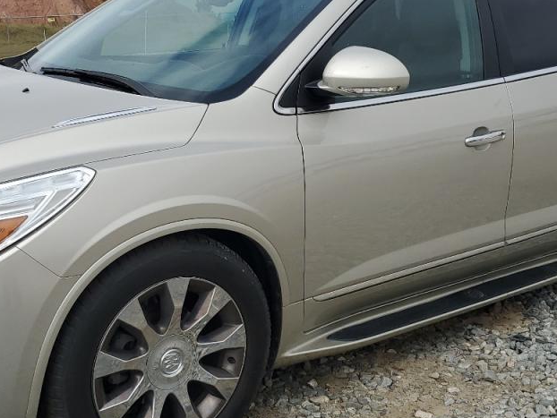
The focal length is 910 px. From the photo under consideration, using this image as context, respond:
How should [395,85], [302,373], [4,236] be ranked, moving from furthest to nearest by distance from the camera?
[302,373], [395,85], [4,236]

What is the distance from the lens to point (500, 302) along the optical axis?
493 centimetres

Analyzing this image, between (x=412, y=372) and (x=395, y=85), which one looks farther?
(x=412, y=372)

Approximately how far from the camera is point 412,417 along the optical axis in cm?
367

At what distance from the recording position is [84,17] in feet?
14.8

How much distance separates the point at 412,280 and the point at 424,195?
14.8 inches

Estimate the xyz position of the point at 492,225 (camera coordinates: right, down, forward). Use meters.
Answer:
(0.97, 0.07, 4.11)

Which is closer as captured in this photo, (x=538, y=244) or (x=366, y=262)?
(x=366, y=262)

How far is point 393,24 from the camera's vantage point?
376cm

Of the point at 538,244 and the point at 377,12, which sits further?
the point at 538,244

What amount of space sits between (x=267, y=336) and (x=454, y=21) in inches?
66.2

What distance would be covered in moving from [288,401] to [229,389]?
1.98 feet

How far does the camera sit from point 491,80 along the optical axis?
4050 mm

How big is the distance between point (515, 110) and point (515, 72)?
7.9 inches

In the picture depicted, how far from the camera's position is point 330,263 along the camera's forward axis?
3513 mm

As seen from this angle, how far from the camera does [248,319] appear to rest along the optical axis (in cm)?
324

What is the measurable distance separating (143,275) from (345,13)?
1361mm

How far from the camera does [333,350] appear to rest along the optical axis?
361 cm

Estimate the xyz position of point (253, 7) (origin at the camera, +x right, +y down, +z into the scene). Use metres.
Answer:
(-0.10, -0.84, 3.78)

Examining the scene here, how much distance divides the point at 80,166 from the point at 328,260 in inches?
42.8

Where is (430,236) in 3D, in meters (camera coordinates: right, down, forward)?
(0.64, 0.12, 3.85)

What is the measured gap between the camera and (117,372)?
2985mm

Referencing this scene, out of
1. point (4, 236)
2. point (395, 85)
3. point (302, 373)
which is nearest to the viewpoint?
point (4, 236)
